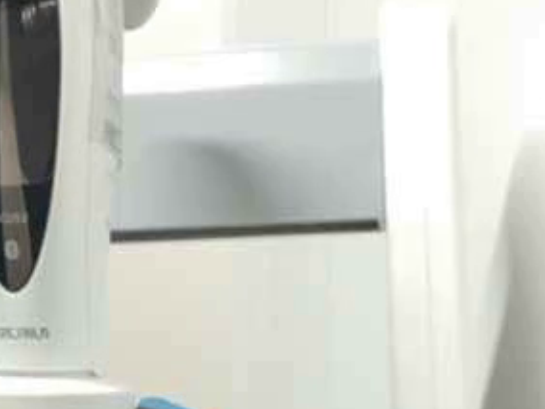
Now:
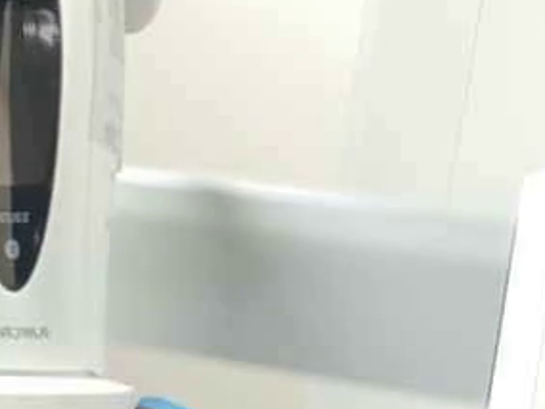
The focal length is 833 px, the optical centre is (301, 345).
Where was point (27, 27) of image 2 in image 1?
moved
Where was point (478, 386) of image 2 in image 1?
[374, 209]
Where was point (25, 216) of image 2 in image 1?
moved
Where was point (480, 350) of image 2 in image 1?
[369, 164]
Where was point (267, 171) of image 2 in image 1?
hidden
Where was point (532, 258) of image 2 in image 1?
[399, 65]
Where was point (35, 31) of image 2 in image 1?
moved
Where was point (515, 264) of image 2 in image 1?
[385, 75]
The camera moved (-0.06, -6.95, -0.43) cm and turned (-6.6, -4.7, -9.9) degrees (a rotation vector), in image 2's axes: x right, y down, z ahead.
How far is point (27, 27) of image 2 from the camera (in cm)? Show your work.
In image 1: it moved, so can't triangulate
Estimated depth ≈ 11.3 cm
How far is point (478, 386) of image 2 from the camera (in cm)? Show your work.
In image 1: (374, 209)
Lens distortion: small
Corrected for the turn = (374, 209) rotated by (6.6, 4.7, 9.9) degrees = (478, 128)
Parallax in y = 128 - 386 = -258 px
Pixels from centre = 128 - 345 = -217 px
Depth = (focal length * move down - pixels from centre * move ahead) / parallax = (833 * (-6.95) - (-217) * (-0.43)) / (-258) = (-5789.35 - 93.31) / (-258) = -5882.66 / (-258) = 22.8 cm
